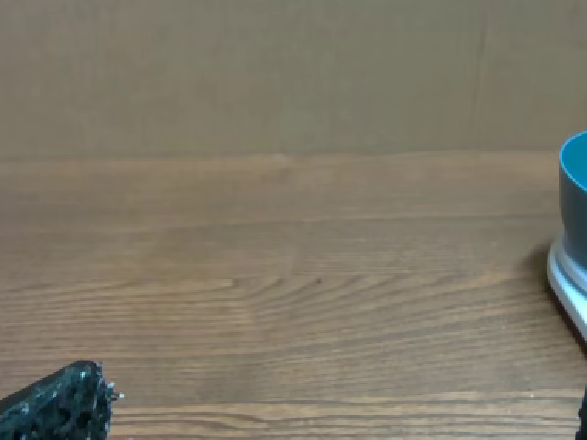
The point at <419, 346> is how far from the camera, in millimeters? ~330 mm
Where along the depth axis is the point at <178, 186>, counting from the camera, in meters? ~0.567 m
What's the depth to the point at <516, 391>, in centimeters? ~29.1 cm
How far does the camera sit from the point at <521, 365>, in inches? ~12.1 in
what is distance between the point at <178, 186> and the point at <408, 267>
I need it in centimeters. ~28.2 cm
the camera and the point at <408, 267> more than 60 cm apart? no
